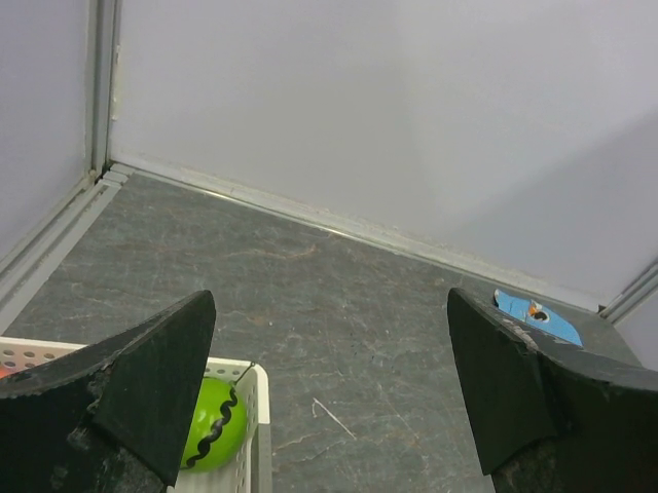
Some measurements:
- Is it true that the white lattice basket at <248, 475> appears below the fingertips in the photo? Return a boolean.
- True.
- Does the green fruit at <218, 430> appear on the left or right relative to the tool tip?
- Compared with the jaws, the green fruit at <218, 430> is off to the left.
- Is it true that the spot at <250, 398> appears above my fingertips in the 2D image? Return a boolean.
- False.
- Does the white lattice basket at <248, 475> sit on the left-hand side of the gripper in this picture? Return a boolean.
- True
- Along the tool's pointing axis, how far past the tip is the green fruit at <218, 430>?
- Ignoring sideways offset, the green fruit at <218, 430> is ahead of the fingertips along the gripper's axis by 1.6 cm.
